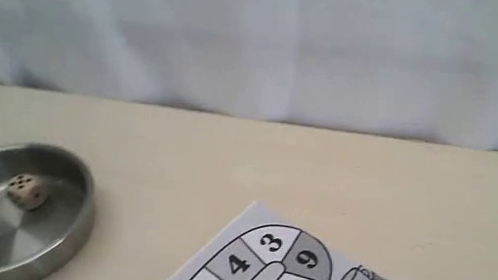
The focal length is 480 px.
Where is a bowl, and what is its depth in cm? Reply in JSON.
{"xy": [20, 246], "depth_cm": 50.0}
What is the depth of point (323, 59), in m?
0.56
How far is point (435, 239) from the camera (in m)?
0.51
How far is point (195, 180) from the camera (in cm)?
56.7
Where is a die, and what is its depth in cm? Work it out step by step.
Location: (26, 189)
Edges: (17, 176), (37, 206)
Apparent span = √((37 - 17)² + (206 - 176)²) = 36 px
Real span ≈ 3.8 cm
Distance = focal length × real span / apparent span = 480 × 3.8 / 36 = 50.7 cm
